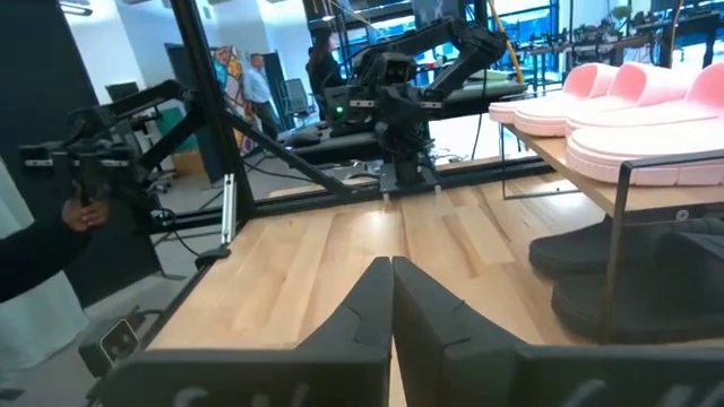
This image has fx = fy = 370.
Estimate how far from the lens the spot at pixel x=615, y=314 is. (in inches)
Answer: 12.5
Order the spot at pixel x=272, y=29 and the spot at pixel x=662, y=101 by distance to the camera: which is closest?
Answer: spot at pixel x=662, y=101
i need the depth for the spot at pixel x=162, y=228
(in inches)
Answer: 32.9
How far do you reckon the spot at pixel x=57, y=120 is from the spot at pixel x=162, y=228? (in inches)
Answer: 59.0
Estimate, in the real 3D scene, the distance from the spot at pixel x=662, y=101 to the spot at pixel x=615, y=314. (in inches)
Answer: 9.9
